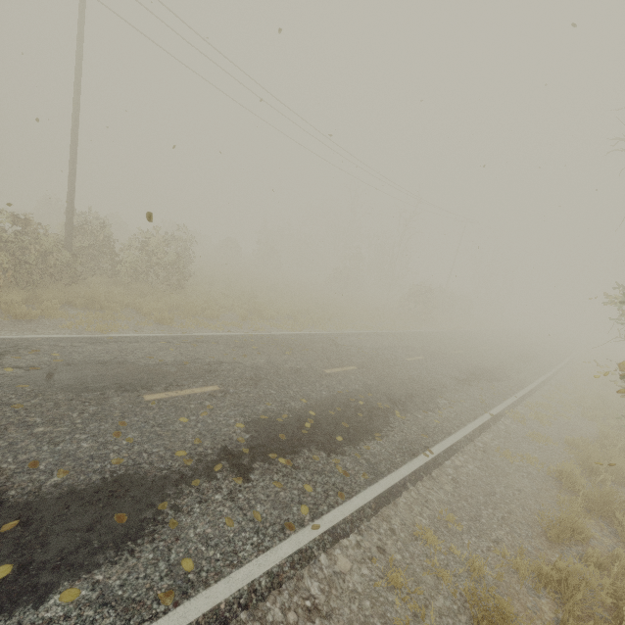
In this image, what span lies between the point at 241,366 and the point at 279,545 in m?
4.88

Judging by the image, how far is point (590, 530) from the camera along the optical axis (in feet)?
17.7

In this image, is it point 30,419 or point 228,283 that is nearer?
point 30,419

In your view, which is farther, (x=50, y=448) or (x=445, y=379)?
(x=445, y=379)

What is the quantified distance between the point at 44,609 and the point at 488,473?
7.34 metres

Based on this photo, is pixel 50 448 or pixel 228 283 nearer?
pixel 50 448

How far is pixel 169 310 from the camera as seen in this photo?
12.6m

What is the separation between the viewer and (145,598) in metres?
2.93

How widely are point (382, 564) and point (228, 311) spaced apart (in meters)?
12.3

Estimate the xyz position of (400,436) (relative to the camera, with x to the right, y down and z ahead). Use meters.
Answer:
(1.93, 2.74, 6.93)

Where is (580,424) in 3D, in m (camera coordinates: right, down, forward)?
(9.64, 4.04, 11.29)

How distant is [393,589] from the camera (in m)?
3.78

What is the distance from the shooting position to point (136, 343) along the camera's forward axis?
8.22 m

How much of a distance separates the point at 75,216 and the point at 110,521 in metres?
19.5

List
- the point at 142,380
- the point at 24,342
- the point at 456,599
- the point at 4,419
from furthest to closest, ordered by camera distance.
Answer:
the point at 24,342, the point at 142,380, the point at 4,419, the point at 456,599

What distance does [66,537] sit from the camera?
3223 millimetres

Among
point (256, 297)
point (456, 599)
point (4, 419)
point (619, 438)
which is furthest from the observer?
point (256, 297)

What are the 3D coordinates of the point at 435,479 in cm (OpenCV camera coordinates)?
(236, 322, 603)

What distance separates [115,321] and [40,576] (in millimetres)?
8240

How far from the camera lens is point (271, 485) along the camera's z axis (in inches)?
182

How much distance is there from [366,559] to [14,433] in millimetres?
5021

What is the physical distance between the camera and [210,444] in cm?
507
